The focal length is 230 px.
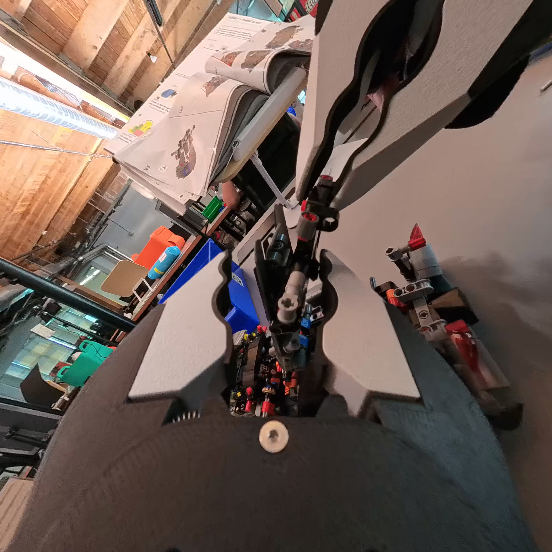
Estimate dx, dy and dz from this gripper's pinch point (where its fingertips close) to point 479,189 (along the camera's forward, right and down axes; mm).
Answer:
(48, 175, -59)

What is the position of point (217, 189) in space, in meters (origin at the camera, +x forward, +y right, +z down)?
(1.652, -0.417, -0.620)

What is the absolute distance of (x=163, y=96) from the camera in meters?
0.50

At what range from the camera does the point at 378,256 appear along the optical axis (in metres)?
0.24

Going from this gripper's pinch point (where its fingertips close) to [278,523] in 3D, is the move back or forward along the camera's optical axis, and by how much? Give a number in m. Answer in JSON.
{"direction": "back", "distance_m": 0.113}

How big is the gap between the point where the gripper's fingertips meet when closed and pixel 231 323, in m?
0.20

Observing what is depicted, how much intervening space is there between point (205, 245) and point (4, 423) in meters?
1.33

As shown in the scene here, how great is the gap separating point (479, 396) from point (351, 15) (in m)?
0.17

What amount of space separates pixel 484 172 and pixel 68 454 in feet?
1.01

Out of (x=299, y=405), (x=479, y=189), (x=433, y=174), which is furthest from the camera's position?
(x=433, y=174)

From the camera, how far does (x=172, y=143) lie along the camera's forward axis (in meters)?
0.43

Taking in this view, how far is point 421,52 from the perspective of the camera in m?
0.10

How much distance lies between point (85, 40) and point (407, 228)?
5178 millimetres

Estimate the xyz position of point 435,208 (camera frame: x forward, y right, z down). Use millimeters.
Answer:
(224, 154, -65)

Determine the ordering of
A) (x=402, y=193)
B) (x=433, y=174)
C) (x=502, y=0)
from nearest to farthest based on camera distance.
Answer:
(x=502, y=0) → (x=433, y=174) → (x=402, y=193)

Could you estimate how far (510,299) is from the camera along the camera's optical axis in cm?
14.0

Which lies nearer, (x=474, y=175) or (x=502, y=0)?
(x=502, y=0)

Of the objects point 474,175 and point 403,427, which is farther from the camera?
point 474,175

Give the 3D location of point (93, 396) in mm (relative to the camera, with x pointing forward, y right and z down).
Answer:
(60, -47, 31)

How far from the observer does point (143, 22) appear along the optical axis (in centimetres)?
406.2

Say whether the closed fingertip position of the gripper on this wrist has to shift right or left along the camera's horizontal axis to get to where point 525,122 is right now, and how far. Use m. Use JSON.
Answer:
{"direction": "right", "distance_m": 0.220}

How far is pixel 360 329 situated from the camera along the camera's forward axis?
0.08 metres

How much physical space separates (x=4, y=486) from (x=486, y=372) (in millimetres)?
508

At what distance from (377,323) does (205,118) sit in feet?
1.40

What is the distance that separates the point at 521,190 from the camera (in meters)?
0.17

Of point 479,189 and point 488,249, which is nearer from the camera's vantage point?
point 488,249

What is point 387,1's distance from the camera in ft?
0.28
